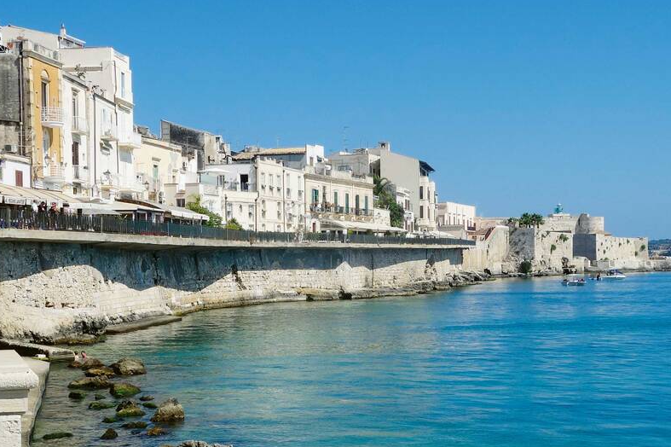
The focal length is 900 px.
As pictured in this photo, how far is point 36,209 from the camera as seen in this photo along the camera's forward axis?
3804cm

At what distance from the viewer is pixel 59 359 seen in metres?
31.2

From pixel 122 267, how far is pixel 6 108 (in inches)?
373

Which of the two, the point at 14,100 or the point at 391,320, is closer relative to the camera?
the point at 14,100

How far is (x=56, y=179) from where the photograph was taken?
44722 mm

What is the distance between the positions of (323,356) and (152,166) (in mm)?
28935

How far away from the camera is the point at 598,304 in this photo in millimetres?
73432

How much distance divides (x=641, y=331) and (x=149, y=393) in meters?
33.8

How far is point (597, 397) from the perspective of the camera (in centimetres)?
2862

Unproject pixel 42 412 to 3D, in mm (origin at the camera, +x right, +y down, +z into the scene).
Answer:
(-7510, 4829, 23438)

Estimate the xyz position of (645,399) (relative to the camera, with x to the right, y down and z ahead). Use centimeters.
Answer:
(988, 560, 2843)

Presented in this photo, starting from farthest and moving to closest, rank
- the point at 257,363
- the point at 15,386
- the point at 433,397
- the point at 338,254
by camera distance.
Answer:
1. the point at 338,254
2. the point at 257,363
3. the point at 433,397
4. the point at 15,386

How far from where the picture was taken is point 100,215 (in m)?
41.0

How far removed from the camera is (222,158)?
262 ft

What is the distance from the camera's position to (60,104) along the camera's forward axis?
45235 mm

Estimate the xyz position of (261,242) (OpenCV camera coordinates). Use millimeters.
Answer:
(-4854, 1243, 59039)

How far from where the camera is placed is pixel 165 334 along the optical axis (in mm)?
41099

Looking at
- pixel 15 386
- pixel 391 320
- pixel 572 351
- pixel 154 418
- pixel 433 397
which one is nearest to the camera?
pixel 15 386

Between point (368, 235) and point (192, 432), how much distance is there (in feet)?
189

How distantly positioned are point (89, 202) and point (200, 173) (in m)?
28.3

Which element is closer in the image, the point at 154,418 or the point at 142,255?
the point at 154,418

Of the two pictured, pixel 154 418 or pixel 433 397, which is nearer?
pixel 154 418

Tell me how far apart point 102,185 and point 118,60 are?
378 inches
